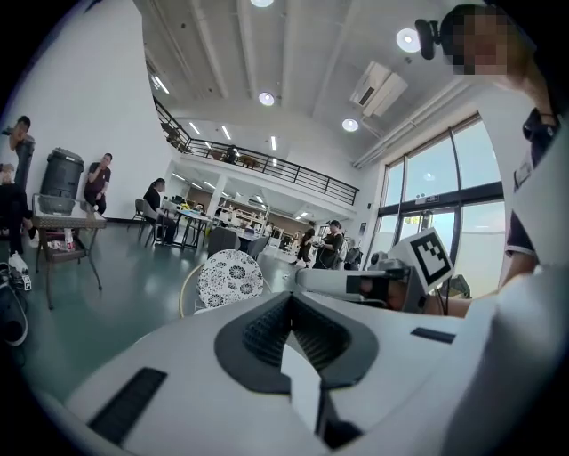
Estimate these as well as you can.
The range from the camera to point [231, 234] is 1.69 meters.
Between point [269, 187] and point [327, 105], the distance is 3.57 meters.
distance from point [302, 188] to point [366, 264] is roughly 3.36 meters
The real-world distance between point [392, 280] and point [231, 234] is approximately 1.78 meters.
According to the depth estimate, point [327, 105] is 3.55 meters from the camera.
